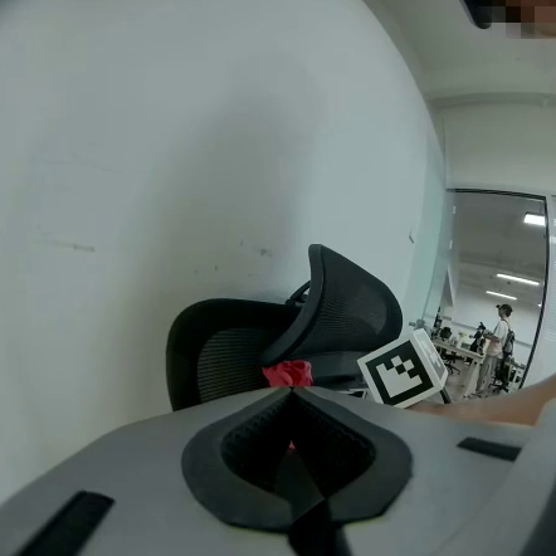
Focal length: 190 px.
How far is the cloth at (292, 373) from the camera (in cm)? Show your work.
True size ≈ 6.5 cm
Endpoints: (263, 375), (310, 372)
Size in the image = sqrt((310 - 263)^2 + (375 - 372)^2) = 47 px
Depth = focal length * true size / size in the image = 190 * 6.5 / 47 = 26.3 cm
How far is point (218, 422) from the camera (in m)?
0.07
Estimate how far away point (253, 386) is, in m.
0.25
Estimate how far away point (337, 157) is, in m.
0.41
